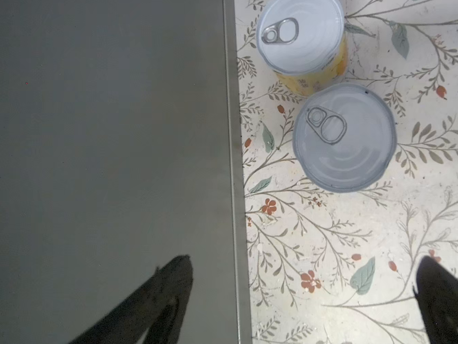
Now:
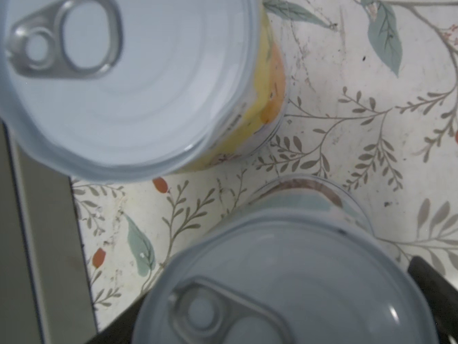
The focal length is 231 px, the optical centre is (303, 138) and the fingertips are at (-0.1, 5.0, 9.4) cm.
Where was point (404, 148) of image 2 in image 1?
[407, 95]
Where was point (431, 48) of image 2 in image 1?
[425, 46]
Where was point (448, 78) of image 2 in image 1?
[433, 61]
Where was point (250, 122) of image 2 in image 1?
[333, 69]
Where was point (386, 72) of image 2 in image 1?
[400, 58]
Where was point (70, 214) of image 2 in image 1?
[238, 120]
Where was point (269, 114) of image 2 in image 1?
[339, 70]
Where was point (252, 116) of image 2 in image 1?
[335, 65]
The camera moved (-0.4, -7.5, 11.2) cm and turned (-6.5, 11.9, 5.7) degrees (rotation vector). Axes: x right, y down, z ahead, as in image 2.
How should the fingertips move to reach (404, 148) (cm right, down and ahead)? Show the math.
Same point in image 1: (407, 95)
Lens distortion: small
With the camera's turn undone = (407, 95) rotated by (6.5, -11.9, -5.7) degrees = (350, 63)
Disparity in y = 63 − 148 = -85 px
Pixels from centre = 63 − 138 = -75 px
Depth = (focal length × move down − pixels from centre × move ahead) ÷ disparity = (231 × (-7.5) − (-75) × 11.2) ÷ (-85) = (-1732.5 − (-840)) ÷ (-85) = -892.5 ÷ (-85) = 10.5 cm
Right of the camera = (x − centre x) × depth ÷ focal length = (404 − 303) × 10.5 ÷ 231 = 4.6 cm
Down from the camera = (y − centre y) × depth ÷ focal length = (148 − 138) × 10.5 ÷ 231 = 0.5 cm
Offset = (right, down, depth) − fingertips = (4.6, 0.5, 10.5) − (-0.1, 5.0, 9.4) = (4.7, -4.5, 1.1) cm
Would closing now pinch that exact spot? no
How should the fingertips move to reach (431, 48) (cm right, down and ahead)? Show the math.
Same point in image 1: (425, 46)
Lens distortion: small
With the camera's turn undone = (425, 46) rotated by (6.5, -11.9, -5.7) degrees = (363, 14)
Disparity in x = 363 − 431 = -68 px
Pixels from centre = 363 − 303 = 60 px
Depth = (focal length × move right − pixels from centre × move ahead) ÷ disparity = (231 × (-0.4) − 60 × 11.2) ÷ (-68) = (-92.4 − 672) ÷ (-68) = -764.4 ÷ (-68) = 11.2 cm
Right of the camera ≈ 6.2 cm
Down from the camera ≈ -4.1 cm
Offset = (right, down, depth) − fingertips = (6.2, -4.1, 11.2) − (-0.1, 5.0, 9.4) = (6.3, -9.1, 1.8) cm
Would closing now pinch that exact spot? no
